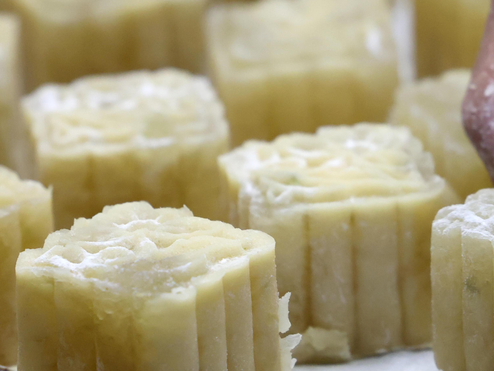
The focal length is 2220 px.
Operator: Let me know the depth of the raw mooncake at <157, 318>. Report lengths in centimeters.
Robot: 44.3 centimetres, roughly.
